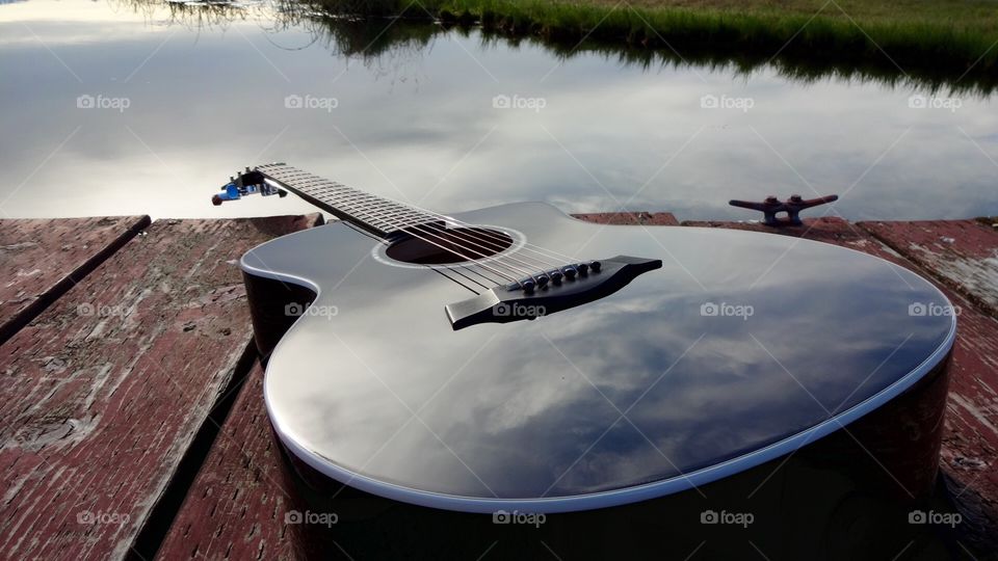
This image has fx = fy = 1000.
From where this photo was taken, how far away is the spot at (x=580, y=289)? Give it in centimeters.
78.2
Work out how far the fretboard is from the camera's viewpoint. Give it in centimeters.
107.9
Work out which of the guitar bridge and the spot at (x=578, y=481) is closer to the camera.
spot at (x=578, y=481)
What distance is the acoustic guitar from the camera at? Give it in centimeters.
69.7
